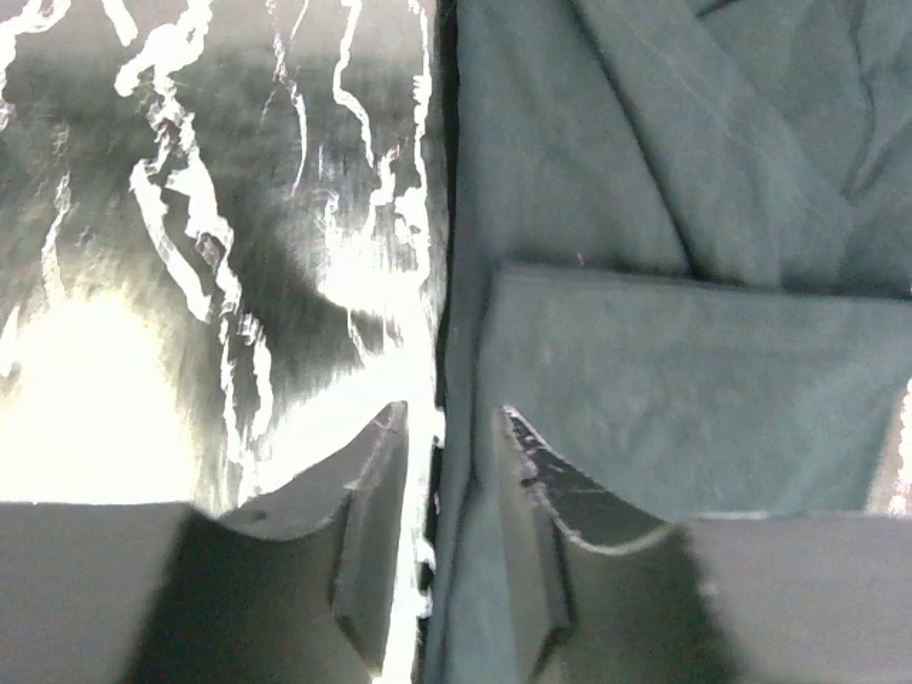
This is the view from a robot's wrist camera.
1. Is the dark fabric at pixel (720, 143) less than 28cm away from the gripper tips or not? Answer yes or no.
Yes
